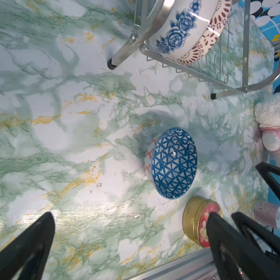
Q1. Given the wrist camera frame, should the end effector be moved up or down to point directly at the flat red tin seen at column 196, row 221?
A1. down

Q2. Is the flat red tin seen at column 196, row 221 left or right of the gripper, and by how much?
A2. right 0.150 m

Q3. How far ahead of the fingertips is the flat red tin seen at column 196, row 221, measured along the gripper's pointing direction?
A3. approx. 0.159 m

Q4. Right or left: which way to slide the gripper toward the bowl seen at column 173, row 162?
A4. right

